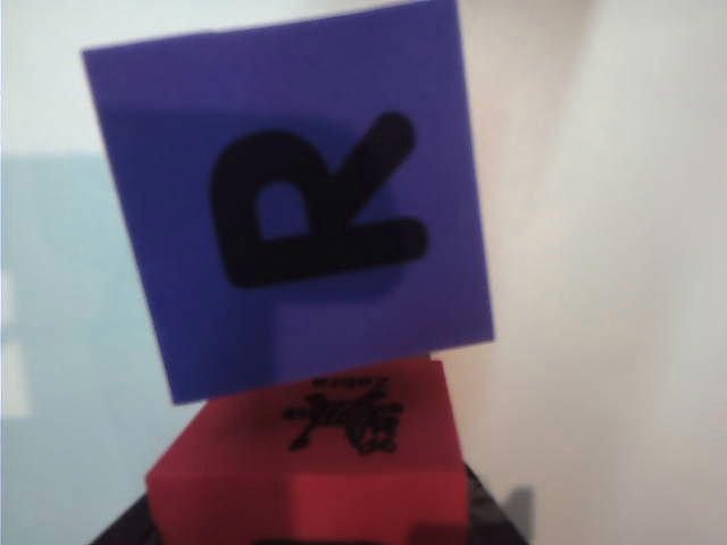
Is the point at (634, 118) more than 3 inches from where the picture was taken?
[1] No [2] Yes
[2] Yes
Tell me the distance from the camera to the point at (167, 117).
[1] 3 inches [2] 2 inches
[1] 3 inches
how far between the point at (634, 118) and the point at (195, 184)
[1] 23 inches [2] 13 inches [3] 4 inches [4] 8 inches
[3] 4 inches
